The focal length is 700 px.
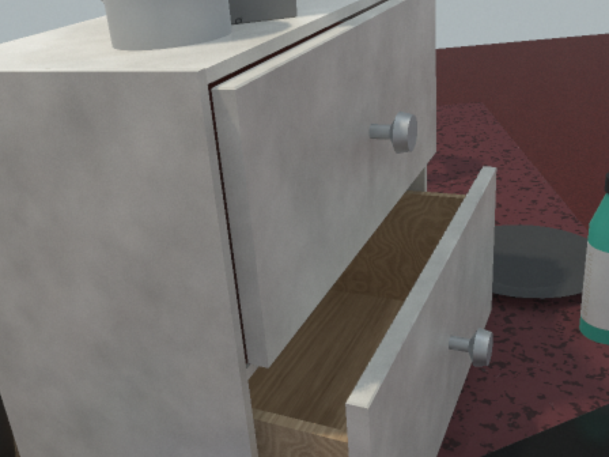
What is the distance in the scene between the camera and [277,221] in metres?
0.353

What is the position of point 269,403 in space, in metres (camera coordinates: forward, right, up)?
(0.579, -0.029, -0.145)

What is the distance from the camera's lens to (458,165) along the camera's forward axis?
1082 mm

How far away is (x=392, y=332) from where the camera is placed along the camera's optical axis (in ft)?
1.318

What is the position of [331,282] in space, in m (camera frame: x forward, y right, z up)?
(0.431, 0.016, -0.033)

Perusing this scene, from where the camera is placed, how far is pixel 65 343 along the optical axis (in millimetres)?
406

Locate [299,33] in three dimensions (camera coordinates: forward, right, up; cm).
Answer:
(38.2, -0.3, 10.7)

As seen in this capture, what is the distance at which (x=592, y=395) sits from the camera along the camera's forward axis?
578 mm

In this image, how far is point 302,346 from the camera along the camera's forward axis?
0.652 metres

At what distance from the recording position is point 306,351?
25.34 inches

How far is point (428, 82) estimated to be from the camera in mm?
595

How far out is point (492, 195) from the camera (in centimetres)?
62.4
